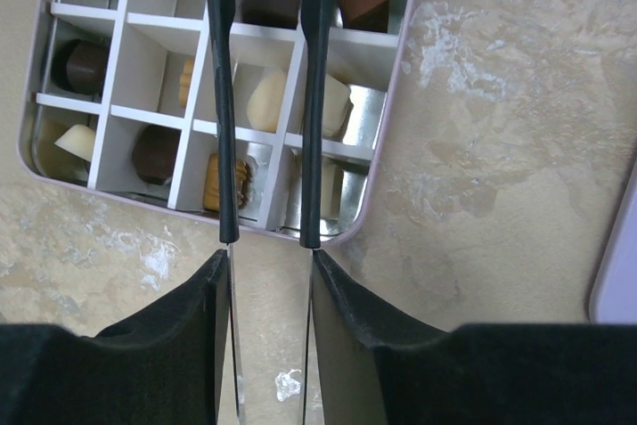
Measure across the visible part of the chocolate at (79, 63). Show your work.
Actual size ~ 3.0 cm
Edge pixels: (74, 91), (84, 40)
Size in the image = sqrt((84 - 74)**2 + (91 - 40)**2) = 52 px
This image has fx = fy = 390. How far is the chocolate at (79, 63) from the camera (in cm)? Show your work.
Depth = focal length * actual size / size in the image = 390 * 3.0 / 52 = 22.5 cm
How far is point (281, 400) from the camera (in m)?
0.233
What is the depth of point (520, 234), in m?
0.202
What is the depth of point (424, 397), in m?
0.045
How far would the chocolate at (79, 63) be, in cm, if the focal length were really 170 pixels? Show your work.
Depth = focal length * actual size / size in the image = 170 * 3.0 / 52 = 9.8 cm
